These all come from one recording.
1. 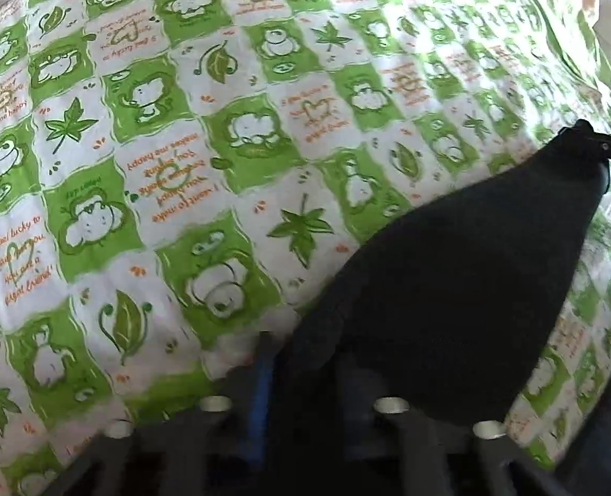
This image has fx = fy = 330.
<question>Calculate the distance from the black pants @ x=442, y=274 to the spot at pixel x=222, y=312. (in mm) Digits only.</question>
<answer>91</answer>
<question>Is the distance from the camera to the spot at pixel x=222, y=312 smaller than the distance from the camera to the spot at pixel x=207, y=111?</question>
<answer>yes</answer>
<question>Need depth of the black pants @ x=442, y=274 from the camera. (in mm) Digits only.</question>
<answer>129</answer>
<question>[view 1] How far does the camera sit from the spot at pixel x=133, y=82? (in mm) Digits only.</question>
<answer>131</answer>
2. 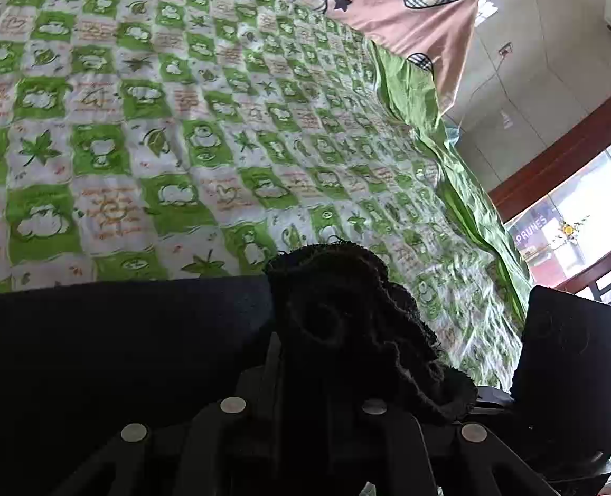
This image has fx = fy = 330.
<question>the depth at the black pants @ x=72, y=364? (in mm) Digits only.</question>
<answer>90</answer>
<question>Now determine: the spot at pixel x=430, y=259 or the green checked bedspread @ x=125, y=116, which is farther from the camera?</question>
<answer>spot at pixel x=430, y=259</answer>
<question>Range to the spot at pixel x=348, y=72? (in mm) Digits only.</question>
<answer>514</answer>
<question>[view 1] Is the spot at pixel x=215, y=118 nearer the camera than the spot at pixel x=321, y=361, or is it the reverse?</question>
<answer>spot at pixel x=321, y=361</answer>
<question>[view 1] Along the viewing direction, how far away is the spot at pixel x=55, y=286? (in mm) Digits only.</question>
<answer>103</answer>
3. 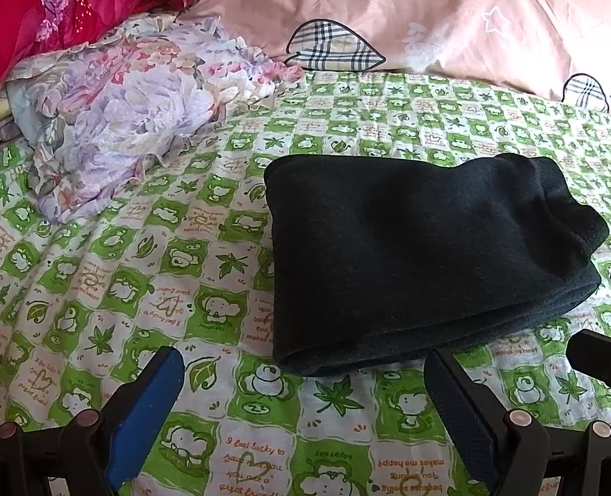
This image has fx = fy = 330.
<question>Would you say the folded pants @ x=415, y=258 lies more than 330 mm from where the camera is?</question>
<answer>no</answer>
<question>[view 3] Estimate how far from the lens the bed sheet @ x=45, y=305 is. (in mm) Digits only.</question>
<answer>202</answer>
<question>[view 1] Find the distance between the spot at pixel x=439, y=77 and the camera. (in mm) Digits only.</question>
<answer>206</answer>
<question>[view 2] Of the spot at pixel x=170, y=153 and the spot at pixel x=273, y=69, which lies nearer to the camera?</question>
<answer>spot at pixel x=170, y=153</answer>
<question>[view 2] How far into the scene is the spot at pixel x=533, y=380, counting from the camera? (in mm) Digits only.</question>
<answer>157</answer>
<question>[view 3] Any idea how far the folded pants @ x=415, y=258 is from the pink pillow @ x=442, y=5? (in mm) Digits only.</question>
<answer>527</answer>
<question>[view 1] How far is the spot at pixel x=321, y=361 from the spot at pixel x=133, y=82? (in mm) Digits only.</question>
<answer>155</answer>
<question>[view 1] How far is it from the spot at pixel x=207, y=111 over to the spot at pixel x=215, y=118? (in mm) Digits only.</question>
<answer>6</answer>
